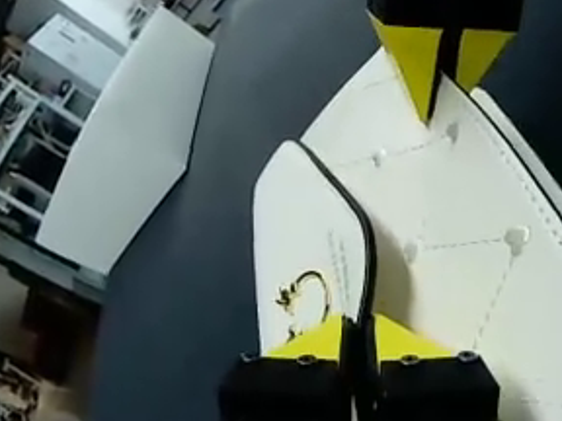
Is point (184,310) located more distant from the camera compared to the small gold fitting at (303,289)? Yes or no? yes
Is point (53,147) located more distant from the camera compared to point (141,334)? Yes or no? yes
Is point (190,191) located more distant from the camera compared to point (373,242)? Yes or no? yes
Is point (381,305) located more distant from the camera compared to point (43,174)? Yes or no? no
